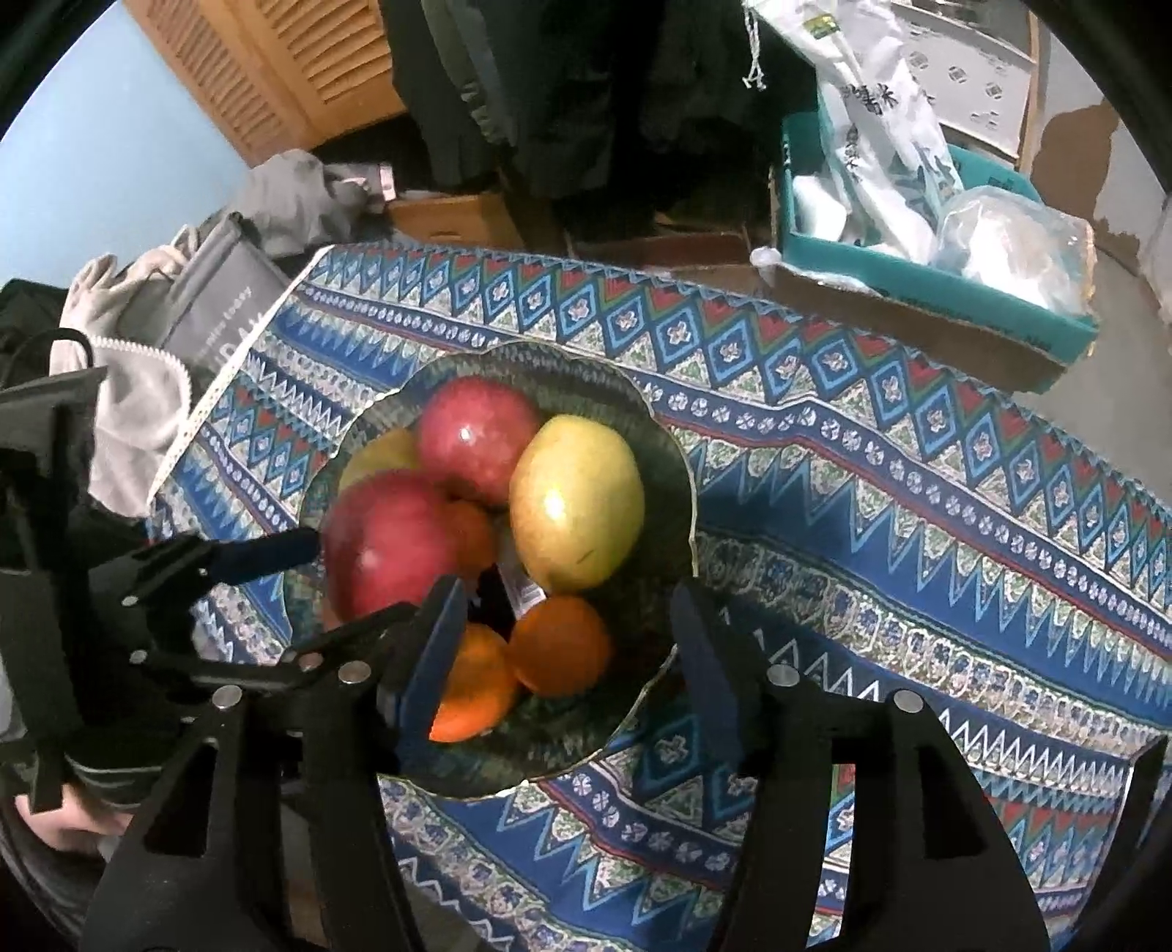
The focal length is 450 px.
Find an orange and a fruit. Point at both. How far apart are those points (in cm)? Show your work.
Orange: at (559, 646), depth ~ 18.0 cm
Fruit: at (576, 493), depth ~ 18.5 cm
Gap across the image ~ 6.4 cm
Depth gap = 18.5 - 18.0 = 0.5 cm
Total distance = sqrt(gap across the image**2 + depth gap**2) = sqrt(6.4**2 + 0.5**2) = 6.4 cm
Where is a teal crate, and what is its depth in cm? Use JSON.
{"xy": [820, 255], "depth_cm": 29.7}
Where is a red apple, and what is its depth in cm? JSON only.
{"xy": [388, 543], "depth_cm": 15.5}
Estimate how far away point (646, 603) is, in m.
0.19
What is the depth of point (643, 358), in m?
0.27
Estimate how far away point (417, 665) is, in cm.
7.9
